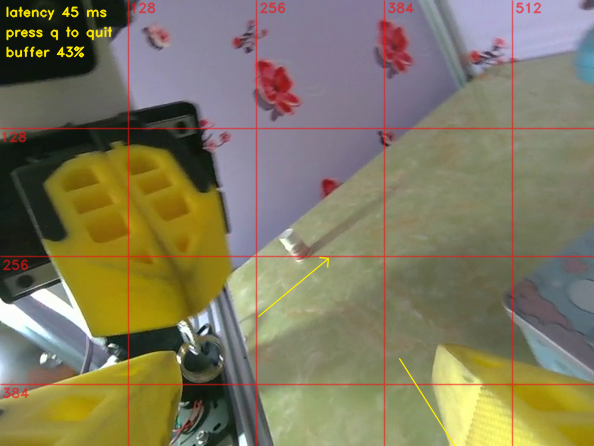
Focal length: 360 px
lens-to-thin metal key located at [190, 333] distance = 43.8 cm
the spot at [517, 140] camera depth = 49.8 cm
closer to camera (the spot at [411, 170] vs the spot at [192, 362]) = the spot at [192, 362]
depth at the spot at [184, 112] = 16.5 cm
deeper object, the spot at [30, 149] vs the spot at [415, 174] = the spot at [415, 174]
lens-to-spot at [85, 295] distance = 9.6 cm
